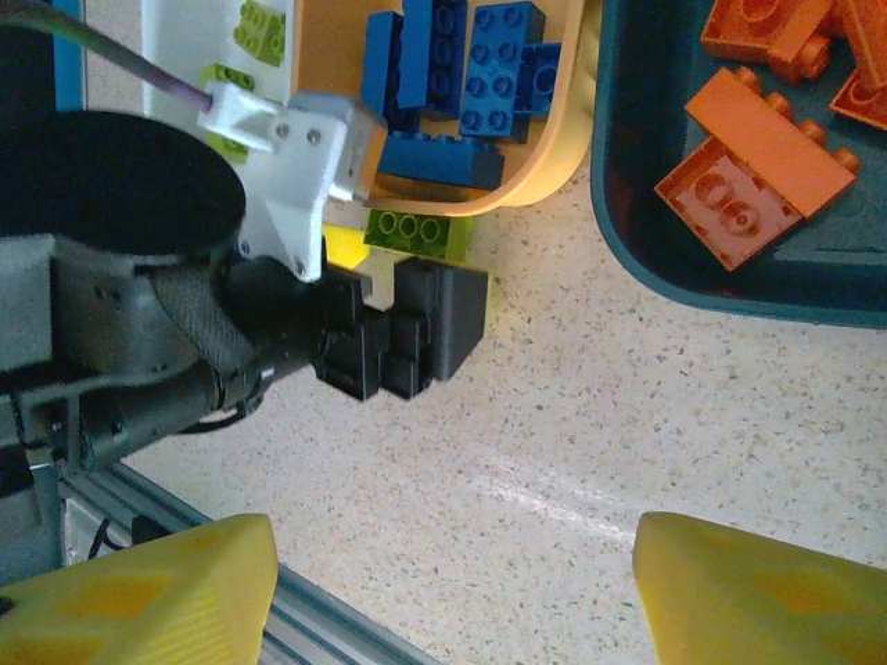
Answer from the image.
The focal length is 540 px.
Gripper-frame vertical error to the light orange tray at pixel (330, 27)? Up by 9.5 cm.
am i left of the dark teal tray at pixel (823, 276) Yes.
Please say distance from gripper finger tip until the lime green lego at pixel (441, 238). 22.9 cm.
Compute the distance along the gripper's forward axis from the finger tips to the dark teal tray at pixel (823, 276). 13.4 cm.
